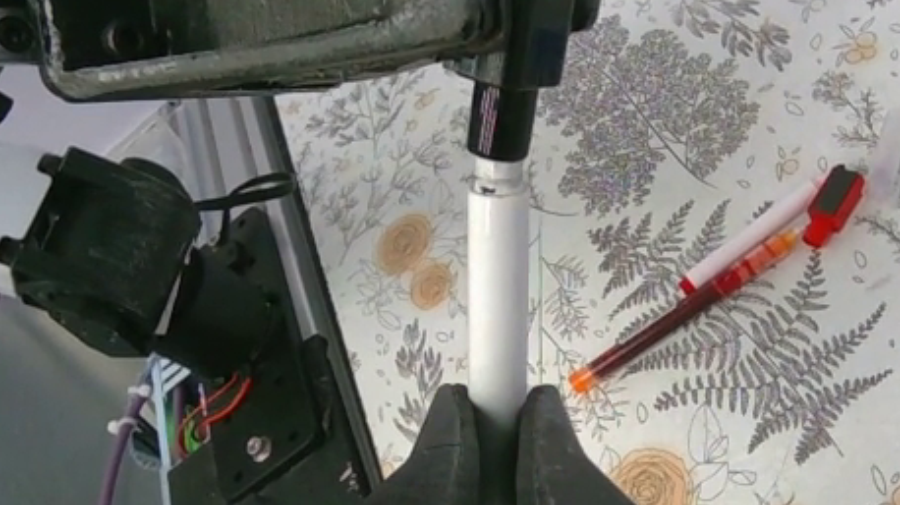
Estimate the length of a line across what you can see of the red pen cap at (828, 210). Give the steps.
Physical size ≈ 3.4 cm
Endpoints: (808, 244), (853, 173)
Size in pixels = √((853 - 808)² + (244 - 173)²) = 84 px
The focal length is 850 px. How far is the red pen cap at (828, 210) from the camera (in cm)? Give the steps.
Depth = focal length · physical size / size in pixels = 850 · 3.4 / 84 = 34.4 cm
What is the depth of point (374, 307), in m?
0.478
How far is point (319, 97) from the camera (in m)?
0.604
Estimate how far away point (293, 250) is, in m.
0.531
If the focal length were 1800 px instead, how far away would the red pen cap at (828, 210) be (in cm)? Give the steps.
Depth = focal length · physical size / size in pixels = 1800 · 3.4 / 84 = 72.9 cm
